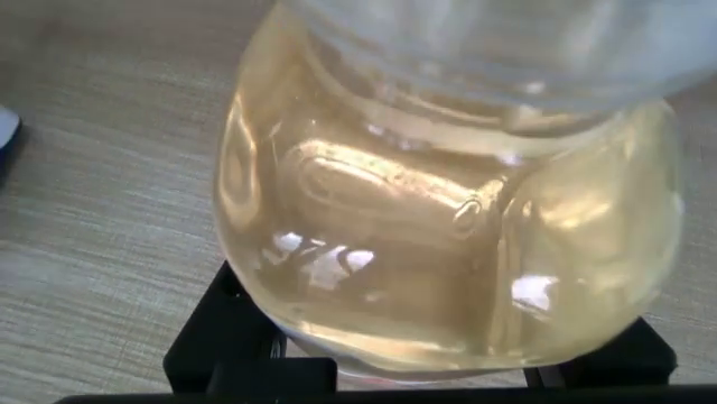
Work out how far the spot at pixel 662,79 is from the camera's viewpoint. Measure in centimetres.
24.5
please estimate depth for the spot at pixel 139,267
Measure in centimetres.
19.1
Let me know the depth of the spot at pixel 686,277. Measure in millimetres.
200
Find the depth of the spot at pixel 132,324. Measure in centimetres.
18.1
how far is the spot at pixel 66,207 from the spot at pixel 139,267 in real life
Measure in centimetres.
5.8
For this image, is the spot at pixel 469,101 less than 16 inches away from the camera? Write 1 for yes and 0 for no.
1
